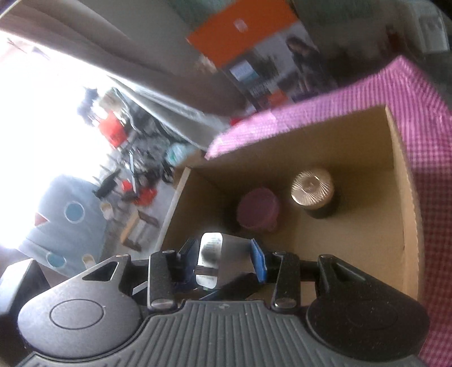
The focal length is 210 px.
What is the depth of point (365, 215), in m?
0.21
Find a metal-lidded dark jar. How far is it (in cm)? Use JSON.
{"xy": [313, 192], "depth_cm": 23.7}
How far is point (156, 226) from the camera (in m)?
1.53
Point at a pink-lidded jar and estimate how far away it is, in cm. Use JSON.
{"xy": [258, 209], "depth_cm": 31.4}
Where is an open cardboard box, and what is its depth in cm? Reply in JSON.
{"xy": [401, 214], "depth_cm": 18.0}
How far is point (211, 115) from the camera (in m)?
1.22
